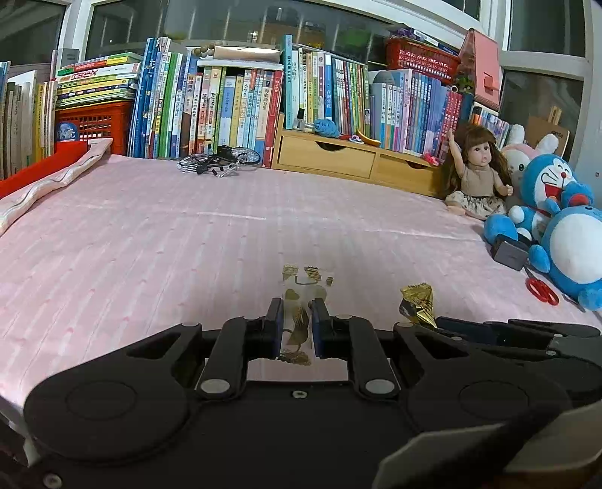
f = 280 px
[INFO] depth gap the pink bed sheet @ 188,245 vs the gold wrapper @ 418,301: 3.7 inches
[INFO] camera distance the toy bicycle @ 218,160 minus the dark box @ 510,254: 6.8 inches
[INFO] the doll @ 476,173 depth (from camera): 23.2 inches
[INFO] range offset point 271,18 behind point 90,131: 7.7 inches
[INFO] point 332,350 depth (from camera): 3.7 inches
